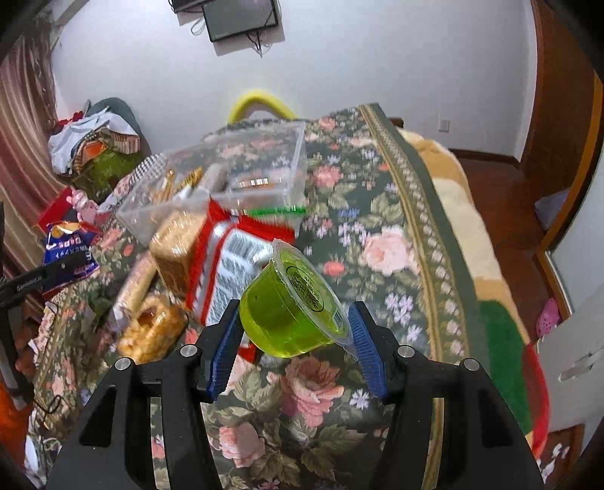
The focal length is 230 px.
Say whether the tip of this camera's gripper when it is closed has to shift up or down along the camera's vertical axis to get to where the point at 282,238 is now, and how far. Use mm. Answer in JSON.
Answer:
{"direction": "up", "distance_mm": 44}

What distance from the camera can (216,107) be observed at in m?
1.241

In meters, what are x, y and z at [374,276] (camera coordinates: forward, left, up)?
(0.202, -0.071, -0.024)

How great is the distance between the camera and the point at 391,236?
223 mm

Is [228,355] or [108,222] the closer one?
[228,355]

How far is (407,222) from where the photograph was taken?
23.0cm

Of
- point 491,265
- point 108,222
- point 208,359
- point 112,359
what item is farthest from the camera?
point 108,222

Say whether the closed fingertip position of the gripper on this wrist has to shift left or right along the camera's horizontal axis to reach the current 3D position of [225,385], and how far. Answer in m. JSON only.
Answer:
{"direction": "left", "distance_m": 0.026}

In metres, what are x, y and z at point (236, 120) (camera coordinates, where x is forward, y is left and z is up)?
(1.310, 0.377, 0.836)

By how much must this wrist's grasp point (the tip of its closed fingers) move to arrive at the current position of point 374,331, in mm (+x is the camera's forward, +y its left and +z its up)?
(-43, -31, 4)

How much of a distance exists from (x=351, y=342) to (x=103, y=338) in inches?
11.90

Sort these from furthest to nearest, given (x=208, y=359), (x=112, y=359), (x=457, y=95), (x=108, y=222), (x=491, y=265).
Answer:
(x=457, y=95)
(x=108, y=222)
(x=491, y=265)
(x=112, y=359)
(x=208, y=359)

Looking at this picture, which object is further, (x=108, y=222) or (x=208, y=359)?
(x=108, y=222)

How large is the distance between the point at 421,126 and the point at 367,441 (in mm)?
1722

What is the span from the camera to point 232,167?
14.55 inches

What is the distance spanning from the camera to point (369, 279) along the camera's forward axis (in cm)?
20.0

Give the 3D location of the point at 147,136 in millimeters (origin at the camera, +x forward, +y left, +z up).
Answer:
(1337, 1102, 849)

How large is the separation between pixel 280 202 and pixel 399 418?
19.8 cm

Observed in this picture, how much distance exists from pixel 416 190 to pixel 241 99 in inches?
54.07

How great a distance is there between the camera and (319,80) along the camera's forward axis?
3.641ft

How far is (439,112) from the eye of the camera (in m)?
1.156

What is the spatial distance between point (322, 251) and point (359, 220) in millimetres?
56

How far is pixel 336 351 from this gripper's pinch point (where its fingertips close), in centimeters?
6.5

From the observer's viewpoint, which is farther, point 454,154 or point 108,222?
point 454,154

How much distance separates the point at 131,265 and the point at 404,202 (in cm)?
39.3

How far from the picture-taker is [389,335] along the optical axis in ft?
0.276

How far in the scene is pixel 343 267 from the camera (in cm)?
21.4
